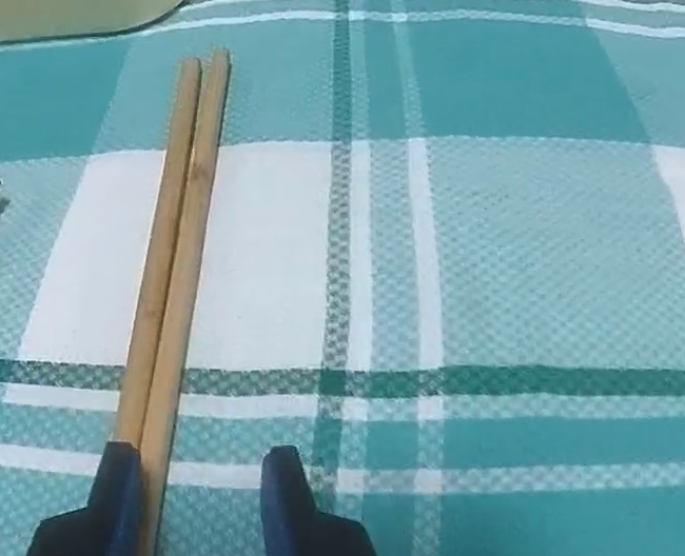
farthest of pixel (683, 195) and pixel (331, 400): pixel (683, 195)
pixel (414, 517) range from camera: 12.4 cm
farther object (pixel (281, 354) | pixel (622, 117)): pixel (622, 117)
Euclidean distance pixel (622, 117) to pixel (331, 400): 13.3 cm
